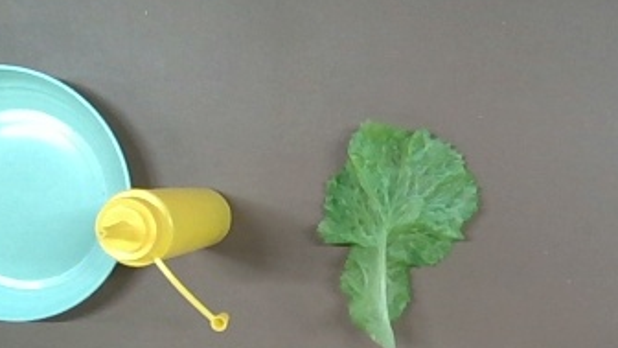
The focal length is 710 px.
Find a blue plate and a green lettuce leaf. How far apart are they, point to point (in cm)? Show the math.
Blue plate: at (4, 164), depth ≈ 56.5 cm
Green lettuce leaf: at (401, 201), depth ≈ 54.6 cm
Gap in the image plane ≈ 31.9 cm
Depth gap = 56.5 - 54.6 = 1.9 cm
Distance = √(gap in the image plane² + depth gap²) = √(31.9² + 1.9²) = 32.0 cm
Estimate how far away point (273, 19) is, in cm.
54.9
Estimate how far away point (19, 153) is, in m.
0.563
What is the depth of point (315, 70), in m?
0.554
